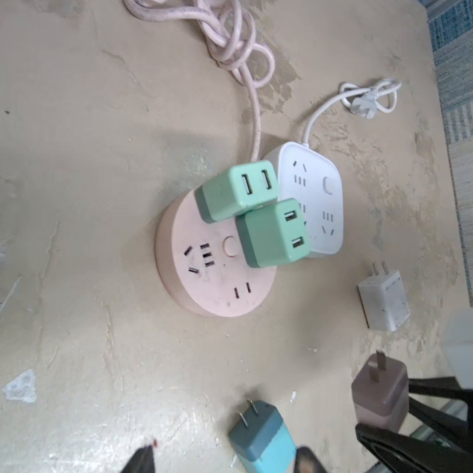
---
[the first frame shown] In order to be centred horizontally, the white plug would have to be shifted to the left.
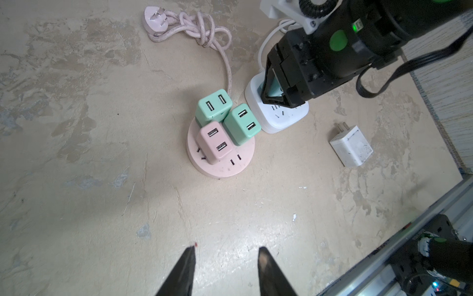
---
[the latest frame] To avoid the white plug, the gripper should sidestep right.
